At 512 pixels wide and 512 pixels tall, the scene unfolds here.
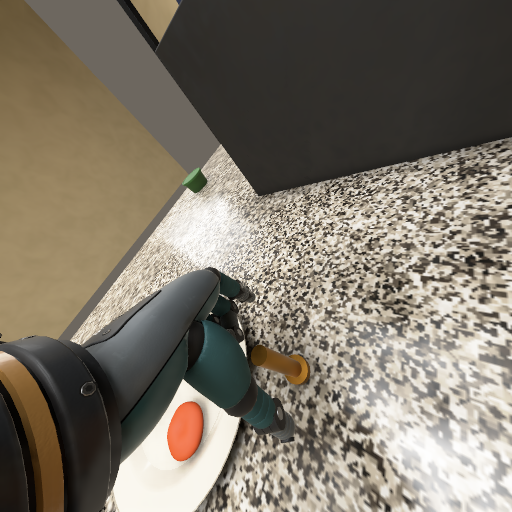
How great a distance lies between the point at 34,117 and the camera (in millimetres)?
3689

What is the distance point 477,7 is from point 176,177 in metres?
6.66

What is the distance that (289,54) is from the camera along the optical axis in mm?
228

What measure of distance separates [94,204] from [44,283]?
197.5 centimetres

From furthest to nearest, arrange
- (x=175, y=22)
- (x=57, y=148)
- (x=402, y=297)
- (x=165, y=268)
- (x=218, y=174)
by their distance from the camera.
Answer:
(x=57, y=148), (x=218, y=174), (x=165, y=268), (x=175, y=22), (x=402, y=297)

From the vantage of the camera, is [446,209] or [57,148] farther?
[57,148]

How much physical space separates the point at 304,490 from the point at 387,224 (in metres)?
0.28

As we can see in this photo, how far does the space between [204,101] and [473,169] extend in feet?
1.30

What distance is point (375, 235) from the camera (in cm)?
23.9

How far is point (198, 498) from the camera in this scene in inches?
6.83

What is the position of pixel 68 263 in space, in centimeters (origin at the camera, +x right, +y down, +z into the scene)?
(-419.9, 16.8, 413.1)

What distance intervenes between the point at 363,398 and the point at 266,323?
0.420 ft

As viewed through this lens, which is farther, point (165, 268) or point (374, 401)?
point (165, 268)

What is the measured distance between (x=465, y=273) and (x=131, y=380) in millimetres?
259

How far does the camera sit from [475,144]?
22.9cm

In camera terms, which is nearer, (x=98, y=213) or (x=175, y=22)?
(x=175, y=22)

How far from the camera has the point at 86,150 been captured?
4.27 m

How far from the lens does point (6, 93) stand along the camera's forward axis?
3.44 metres

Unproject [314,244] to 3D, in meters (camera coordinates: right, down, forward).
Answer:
(0.091, -0.018, 0.287)

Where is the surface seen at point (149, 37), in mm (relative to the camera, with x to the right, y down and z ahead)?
(-727, -1491, 1259)

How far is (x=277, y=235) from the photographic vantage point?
34.9cm

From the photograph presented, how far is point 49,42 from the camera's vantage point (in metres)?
3.79

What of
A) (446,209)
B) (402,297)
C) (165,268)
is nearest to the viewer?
(402,297)
